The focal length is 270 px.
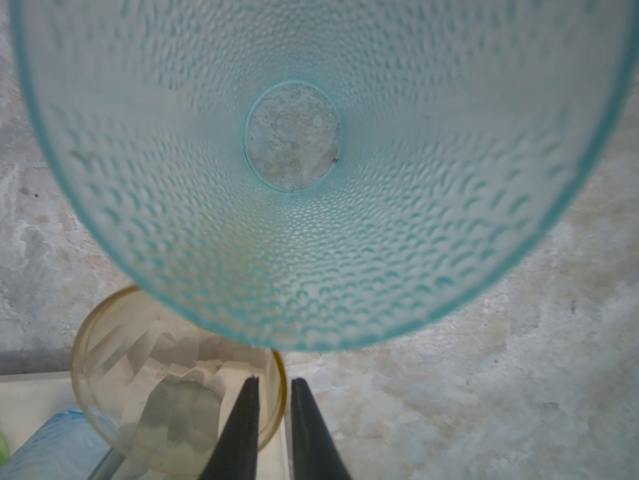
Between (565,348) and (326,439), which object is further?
(565,348)

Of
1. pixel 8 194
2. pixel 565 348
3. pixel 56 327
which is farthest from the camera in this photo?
pixel 565 348

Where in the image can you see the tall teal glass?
(284, 166)

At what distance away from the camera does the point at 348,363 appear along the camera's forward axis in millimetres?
184

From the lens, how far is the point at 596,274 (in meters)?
0.185

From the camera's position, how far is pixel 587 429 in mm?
213

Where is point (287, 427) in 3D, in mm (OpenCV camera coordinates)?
(-24, 123, 188)

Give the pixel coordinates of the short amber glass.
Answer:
[161,395]

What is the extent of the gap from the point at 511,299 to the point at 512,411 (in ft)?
0.258

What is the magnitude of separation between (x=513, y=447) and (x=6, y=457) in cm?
37.3

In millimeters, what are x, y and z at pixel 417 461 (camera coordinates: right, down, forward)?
(69, 151, 209)

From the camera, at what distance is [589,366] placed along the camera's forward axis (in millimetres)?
201

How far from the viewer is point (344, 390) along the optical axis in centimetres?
18.8

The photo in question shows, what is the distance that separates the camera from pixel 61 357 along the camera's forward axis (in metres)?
0.161

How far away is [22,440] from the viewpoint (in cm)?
16.9

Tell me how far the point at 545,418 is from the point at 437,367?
0.084m

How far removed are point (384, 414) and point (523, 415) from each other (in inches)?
3.65

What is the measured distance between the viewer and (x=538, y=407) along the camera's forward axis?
0.675 feet

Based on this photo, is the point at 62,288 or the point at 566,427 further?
the point at 566,427
